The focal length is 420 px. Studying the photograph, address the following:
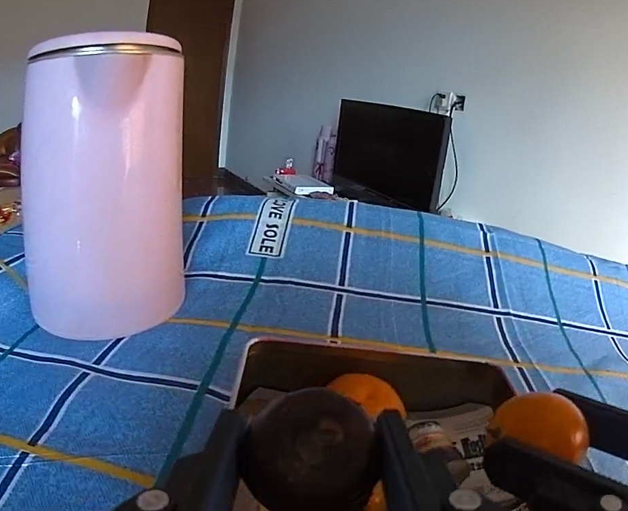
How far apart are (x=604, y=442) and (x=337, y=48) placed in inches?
106.67

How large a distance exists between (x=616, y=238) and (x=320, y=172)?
5.632 ft

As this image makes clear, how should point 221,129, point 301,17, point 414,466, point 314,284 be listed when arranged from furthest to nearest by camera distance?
point 221,129
point 301,17
point 314,284
point 414,466

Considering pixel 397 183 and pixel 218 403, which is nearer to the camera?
pixel 218 403

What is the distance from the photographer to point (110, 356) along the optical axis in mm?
252

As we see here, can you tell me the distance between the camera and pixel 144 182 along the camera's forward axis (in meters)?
0.268

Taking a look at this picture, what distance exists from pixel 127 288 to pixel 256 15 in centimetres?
400.8

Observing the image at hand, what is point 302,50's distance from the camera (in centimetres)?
282.5

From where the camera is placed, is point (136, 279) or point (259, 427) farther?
point (136, 279)

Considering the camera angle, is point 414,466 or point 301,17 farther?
point 301,17

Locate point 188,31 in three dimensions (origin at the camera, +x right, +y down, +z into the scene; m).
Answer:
(-1.247, -2.342, 3.712)

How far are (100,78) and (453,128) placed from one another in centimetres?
174.0

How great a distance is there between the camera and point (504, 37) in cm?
140.8

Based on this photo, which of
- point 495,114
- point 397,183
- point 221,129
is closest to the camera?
point 495,114

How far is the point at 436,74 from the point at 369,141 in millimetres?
470

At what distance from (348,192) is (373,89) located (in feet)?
2.043

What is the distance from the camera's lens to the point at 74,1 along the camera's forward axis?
9.634ft

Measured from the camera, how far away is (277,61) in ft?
10.468

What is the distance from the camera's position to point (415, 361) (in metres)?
0.223

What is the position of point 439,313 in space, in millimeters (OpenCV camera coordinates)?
(114, 51, 366)

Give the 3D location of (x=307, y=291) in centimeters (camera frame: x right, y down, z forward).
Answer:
(-0.6, 3.2, 37.2)

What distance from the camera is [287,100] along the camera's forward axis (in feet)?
10.105

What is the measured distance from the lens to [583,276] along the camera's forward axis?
0.427m
